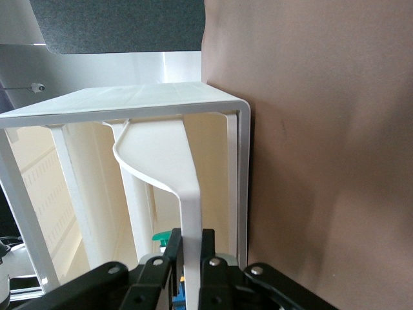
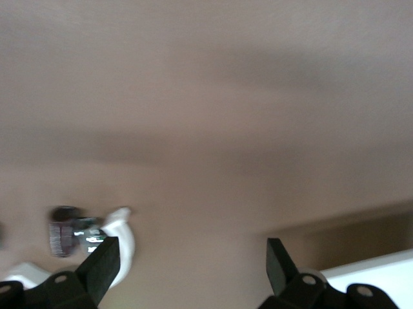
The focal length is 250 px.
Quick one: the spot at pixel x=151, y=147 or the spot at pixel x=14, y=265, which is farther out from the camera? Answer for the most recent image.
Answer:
spot at pixel x=14, y=265
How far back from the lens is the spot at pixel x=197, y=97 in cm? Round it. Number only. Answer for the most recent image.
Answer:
26
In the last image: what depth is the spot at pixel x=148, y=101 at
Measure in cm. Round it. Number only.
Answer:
26
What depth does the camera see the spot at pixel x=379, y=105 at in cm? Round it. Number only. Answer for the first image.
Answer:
12
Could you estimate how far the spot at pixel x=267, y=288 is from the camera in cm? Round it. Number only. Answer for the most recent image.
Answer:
42
